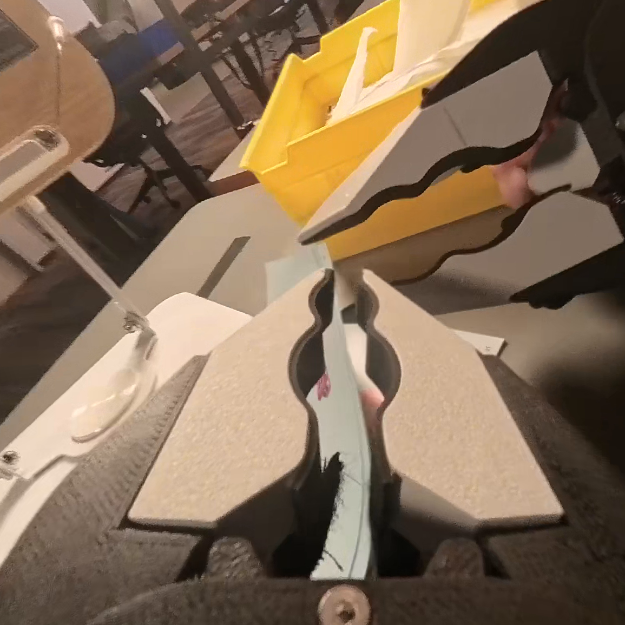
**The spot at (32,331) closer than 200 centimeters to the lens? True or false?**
False.

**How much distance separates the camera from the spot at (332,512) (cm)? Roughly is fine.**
19 centimeters.

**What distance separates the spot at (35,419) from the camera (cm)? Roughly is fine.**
40 centimeters.

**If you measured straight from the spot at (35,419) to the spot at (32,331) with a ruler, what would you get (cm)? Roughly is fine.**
280 centimeters.

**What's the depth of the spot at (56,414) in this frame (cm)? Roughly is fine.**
38 centimeters.

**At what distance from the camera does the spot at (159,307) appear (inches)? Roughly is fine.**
17 inches.

